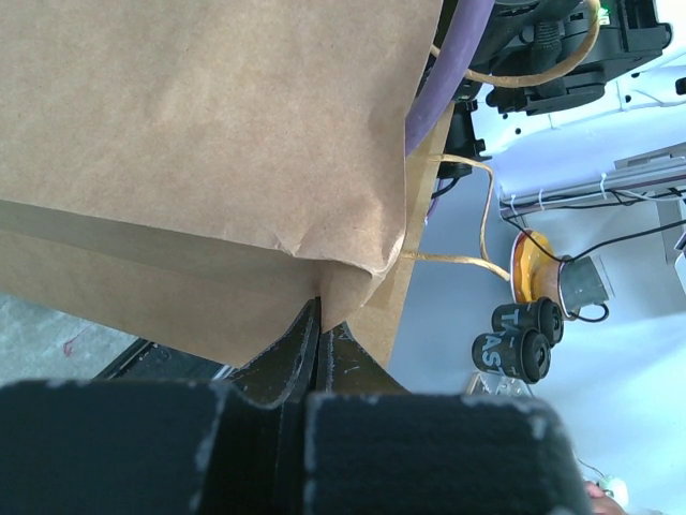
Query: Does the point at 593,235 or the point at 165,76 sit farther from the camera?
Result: the point at 593,235
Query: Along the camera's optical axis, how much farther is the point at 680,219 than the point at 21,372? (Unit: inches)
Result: approximately 15.9 in
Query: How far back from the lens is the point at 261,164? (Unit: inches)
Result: approximately 5.1 in
